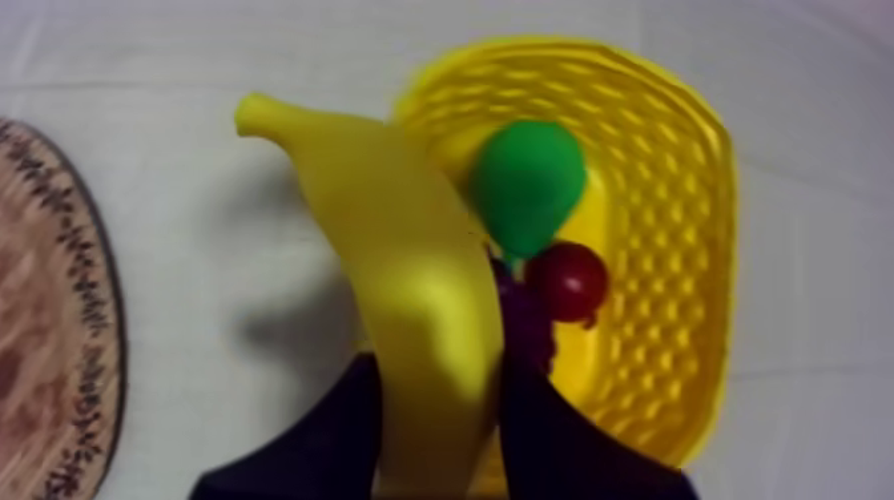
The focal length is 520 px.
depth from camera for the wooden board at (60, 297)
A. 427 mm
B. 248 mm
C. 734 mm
B. 248 mm
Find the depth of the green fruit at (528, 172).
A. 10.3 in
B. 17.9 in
A. 10.3 in
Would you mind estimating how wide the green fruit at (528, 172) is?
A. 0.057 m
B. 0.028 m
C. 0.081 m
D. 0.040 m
A. 0.057 m
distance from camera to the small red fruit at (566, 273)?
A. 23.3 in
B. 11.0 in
B. 11.0 in
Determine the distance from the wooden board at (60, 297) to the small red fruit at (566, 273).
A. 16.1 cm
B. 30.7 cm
B. 30.7 cm
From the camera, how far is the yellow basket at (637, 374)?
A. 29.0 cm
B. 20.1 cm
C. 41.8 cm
A. 29.0 cm
